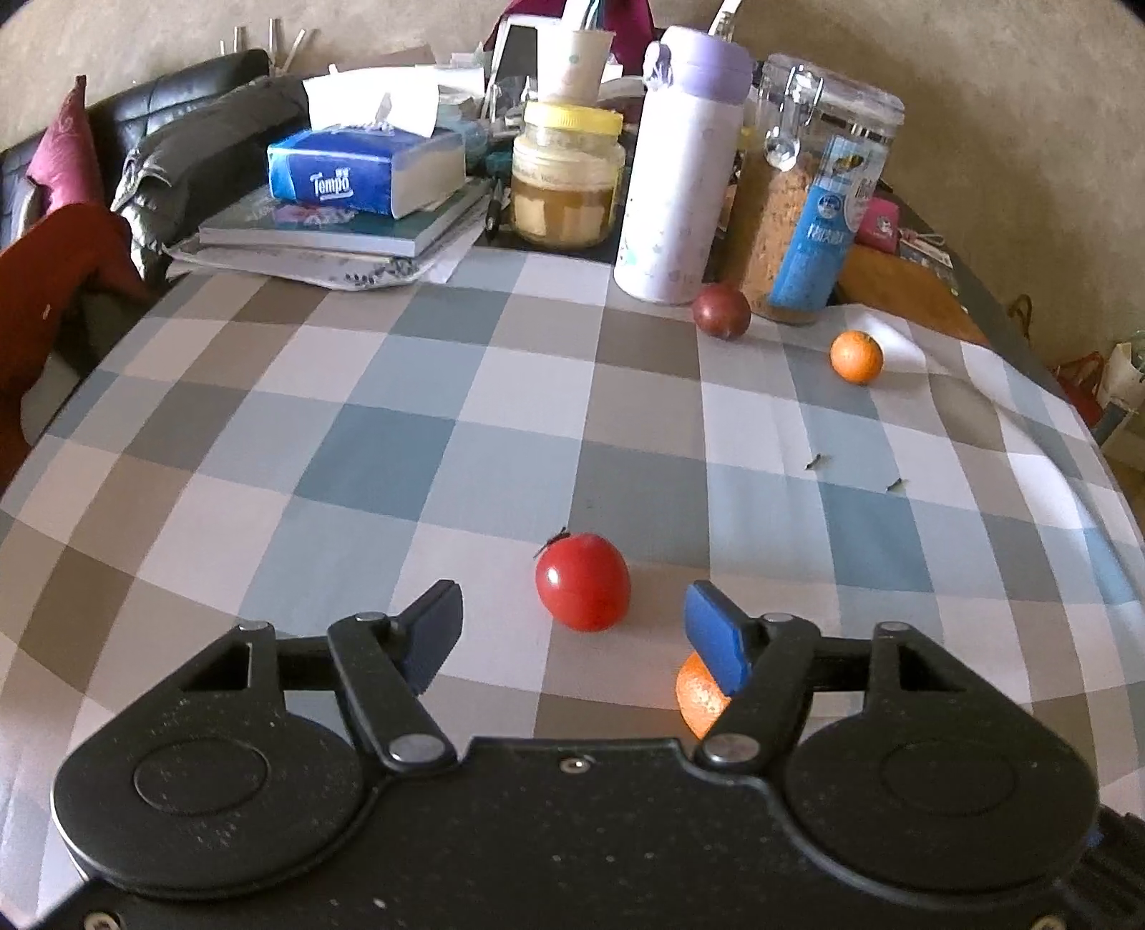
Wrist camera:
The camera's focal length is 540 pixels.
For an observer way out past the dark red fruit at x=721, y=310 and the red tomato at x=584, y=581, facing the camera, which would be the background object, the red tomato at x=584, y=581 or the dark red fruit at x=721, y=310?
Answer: The red tomato
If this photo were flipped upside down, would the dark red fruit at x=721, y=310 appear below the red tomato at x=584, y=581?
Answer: Yes
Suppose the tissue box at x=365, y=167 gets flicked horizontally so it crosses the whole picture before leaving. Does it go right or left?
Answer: Right
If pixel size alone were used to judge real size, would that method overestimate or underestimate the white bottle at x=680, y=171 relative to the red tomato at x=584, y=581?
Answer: Underestimate
